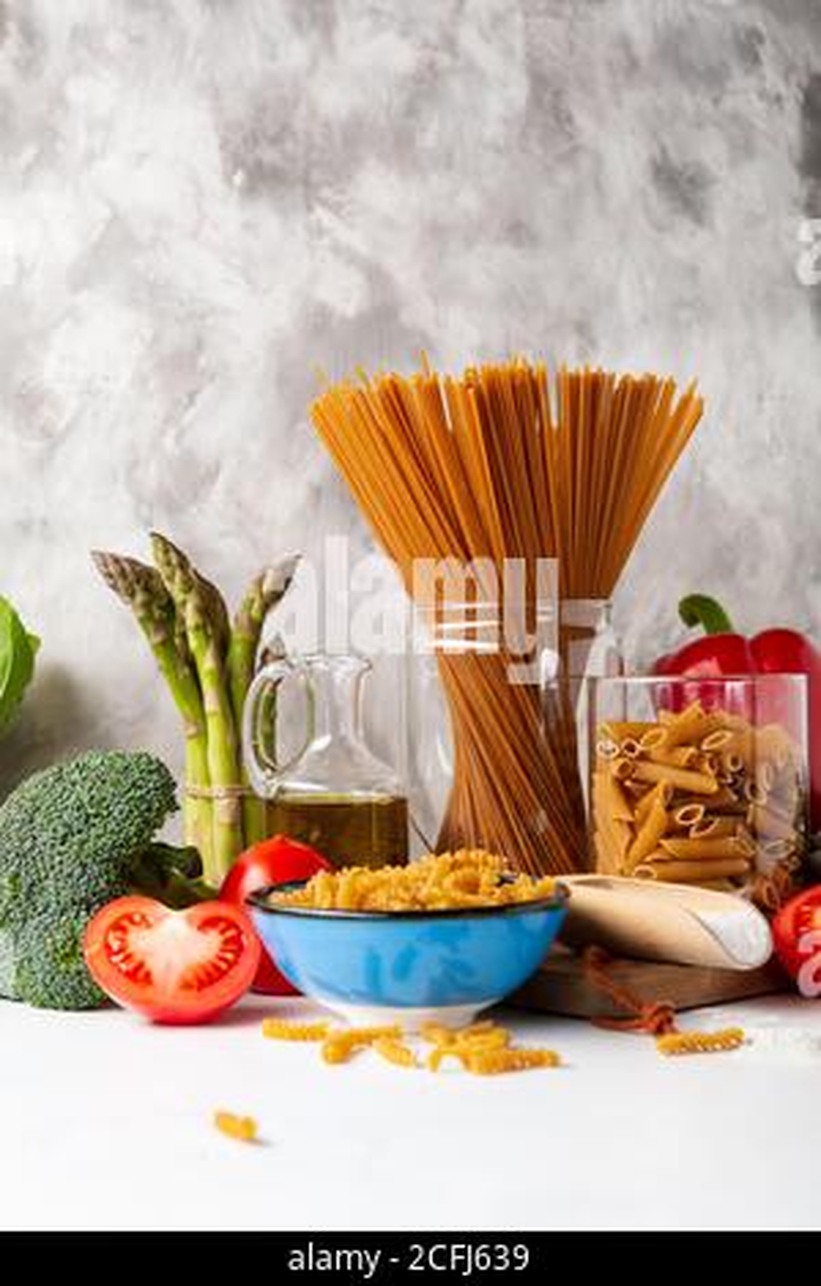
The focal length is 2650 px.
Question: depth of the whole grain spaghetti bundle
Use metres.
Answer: 1.26

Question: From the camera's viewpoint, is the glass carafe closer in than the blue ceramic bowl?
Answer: Nope.

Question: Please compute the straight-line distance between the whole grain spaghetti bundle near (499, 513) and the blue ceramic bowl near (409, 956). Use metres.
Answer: 0.27

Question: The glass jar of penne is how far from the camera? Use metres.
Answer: 1.17

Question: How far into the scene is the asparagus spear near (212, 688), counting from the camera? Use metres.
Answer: 1.34

